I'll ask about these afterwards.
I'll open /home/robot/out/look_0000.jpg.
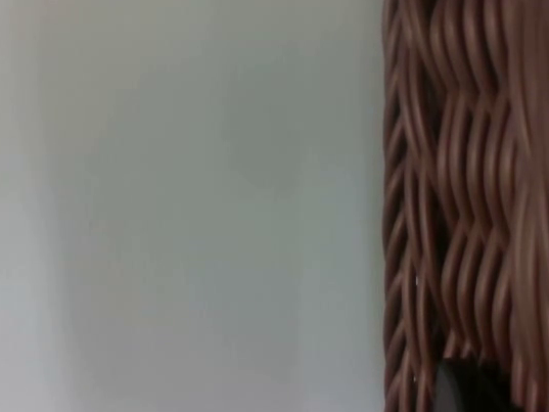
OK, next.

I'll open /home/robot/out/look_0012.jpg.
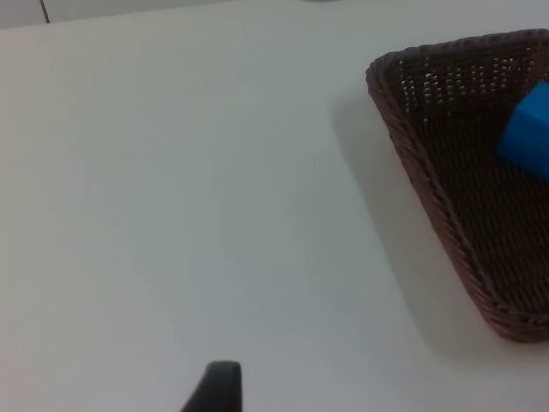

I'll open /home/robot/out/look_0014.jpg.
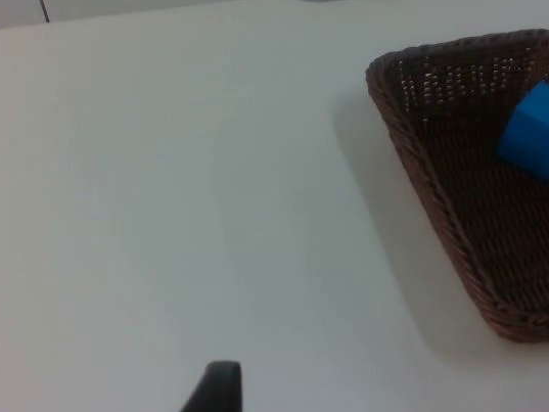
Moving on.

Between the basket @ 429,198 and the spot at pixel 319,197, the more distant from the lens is the spot at pixel 319,197.
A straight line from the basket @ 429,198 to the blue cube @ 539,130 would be 0.121 m long.
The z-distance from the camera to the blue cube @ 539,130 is 0.507 m.
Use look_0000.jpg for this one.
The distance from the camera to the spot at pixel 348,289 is 0.279 m.
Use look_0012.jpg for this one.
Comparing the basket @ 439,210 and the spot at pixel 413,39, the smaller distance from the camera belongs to the basket @ 439,210.
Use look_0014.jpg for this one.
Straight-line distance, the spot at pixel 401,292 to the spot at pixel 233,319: 0.127 m.
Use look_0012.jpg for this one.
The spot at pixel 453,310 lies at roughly 0.459 m from the camera.
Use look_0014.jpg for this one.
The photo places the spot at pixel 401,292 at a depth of 0.469 m.
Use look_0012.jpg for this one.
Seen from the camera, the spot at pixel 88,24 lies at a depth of 0.715 m.
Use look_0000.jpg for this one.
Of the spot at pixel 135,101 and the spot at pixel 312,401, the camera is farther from the spot at pixel 312,401.
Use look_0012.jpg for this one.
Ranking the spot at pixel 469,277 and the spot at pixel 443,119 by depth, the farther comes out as the spot at pixel 443,119.
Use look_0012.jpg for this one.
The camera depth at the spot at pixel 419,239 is 0.504 m.
